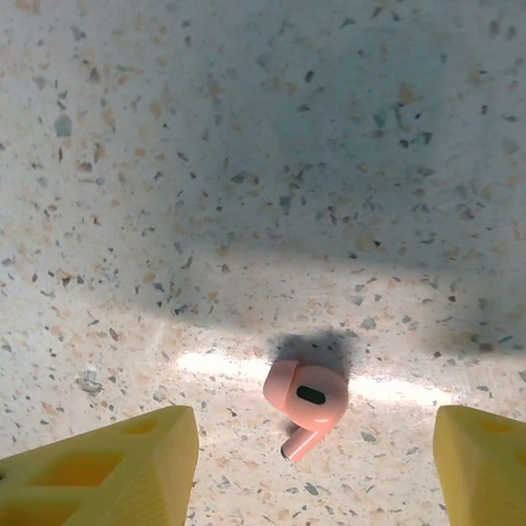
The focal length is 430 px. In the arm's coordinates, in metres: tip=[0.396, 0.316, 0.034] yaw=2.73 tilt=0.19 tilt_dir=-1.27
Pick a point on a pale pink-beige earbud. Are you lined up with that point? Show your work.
Pale pink-beige earbud: pixel (310, 393)
Where the gripper would land: (318, 405)
Offset right in the image ≈ -0.002 m
Offset up in the image ≈ 0.001 m
Image right, in the arm's axes = (cos(yaw), sin(yaw)) = (cos(2.73), sin(2.73)) = (-0.916, 0.400)
Image up, in the arm's axes = (-sin(yaw), cos(yaw)) = (-0.400, -0.916)
Move = offset right × image right + offset up × image up = -0.002 × (-0.916, 0.400) + 0.001 × (-0.400, -0.916) = (0.001, -0.002) m
Target = tip + move = (0.396, 0.316) + (0.001, -0.002) = (0.397, 0.314) m
Length of the move = √(0.001² + (-0.002)²) = 0.002 m
Lined up (within 0.02 m)? 0.002 < 0.02, so yes
